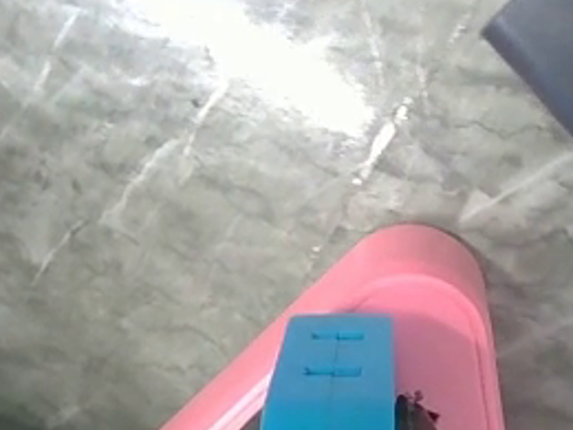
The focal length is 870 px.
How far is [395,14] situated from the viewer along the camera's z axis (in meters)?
0.163

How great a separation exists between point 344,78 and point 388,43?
1.1cm

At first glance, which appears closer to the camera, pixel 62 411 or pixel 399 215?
pixel 399 215

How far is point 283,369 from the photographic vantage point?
0.123 metres

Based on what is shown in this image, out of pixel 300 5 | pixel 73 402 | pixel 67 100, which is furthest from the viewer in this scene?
pixel 73 402

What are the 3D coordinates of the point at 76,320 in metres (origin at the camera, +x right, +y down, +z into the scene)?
(-0.049, 0.025, 0.207)

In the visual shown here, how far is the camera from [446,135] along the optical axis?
0.167 metres

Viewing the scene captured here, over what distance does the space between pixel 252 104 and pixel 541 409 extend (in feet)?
0.285

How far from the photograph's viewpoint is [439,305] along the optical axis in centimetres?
14.9

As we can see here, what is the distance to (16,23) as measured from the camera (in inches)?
7.41

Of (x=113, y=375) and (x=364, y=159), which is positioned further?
(x=113, y=375)

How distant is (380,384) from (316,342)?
0.015 meters

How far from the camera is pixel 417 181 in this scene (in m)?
0.171

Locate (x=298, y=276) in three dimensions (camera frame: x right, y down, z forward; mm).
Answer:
(3, 13, 186)

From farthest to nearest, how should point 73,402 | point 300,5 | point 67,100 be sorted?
point 73,402
point 67,100
point 300,5

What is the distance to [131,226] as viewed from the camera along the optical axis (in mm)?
195

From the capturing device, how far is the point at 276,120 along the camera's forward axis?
0.177m

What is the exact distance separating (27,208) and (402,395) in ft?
0.335

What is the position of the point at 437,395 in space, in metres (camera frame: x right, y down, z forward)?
(0.026, 0.032, 0.148)

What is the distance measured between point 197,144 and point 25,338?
6.9cm

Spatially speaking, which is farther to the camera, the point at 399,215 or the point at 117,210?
the point at 117,210

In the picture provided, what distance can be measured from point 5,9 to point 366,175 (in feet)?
0.267

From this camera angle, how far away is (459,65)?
0.162 meters
